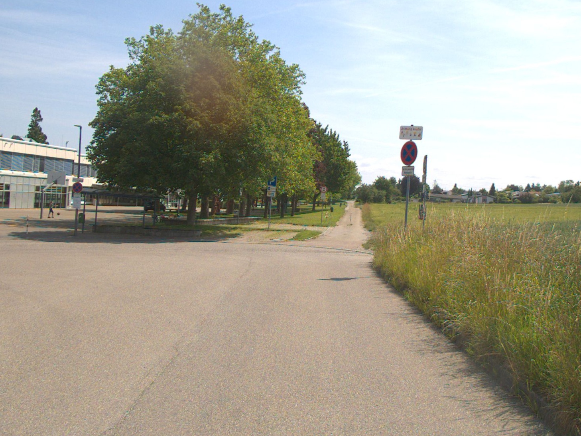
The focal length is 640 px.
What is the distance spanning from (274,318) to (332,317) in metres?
0.86

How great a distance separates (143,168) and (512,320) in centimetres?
3330

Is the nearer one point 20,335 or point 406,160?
point 20,335

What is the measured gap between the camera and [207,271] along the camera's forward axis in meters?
17.0

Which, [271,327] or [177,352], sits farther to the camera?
[271,327]

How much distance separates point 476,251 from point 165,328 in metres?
4.23

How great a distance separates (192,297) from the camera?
1171 cm

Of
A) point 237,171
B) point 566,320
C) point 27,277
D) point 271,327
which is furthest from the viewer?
point 237,171

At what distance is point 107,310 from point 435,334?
16.9 ft

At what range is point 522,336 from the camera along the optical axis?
5565mm

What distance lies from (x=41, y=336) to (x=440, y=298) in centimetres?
521

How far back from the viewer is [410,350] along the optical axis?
23.7 ft

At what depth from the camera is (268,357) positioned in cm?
696

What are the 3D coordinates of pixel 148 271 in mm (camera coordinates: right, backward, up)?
(-3789, -17432, -1358)

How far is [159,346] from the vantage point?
7576mm

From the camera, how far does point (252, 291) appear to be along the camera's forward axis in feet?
41.8

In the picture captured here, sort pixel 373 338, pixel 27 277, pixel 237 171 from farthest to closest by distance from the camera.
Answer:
pixel 237 171, pixel 27 277, pixel 373 338

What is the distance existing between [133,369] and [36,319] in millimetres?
3587

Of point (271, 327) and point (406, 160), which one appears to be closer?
point (271, 327)

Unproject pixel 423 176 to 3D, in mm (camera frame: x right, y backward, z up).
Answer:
(4473, -21487, 1342)

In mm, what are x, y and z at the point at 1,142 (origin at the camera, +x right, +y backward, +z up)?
(-35085, -80182, 8791)

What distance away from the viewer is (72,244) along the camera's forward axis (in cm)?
3213

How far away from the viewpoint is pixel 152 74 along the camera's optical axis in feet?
127
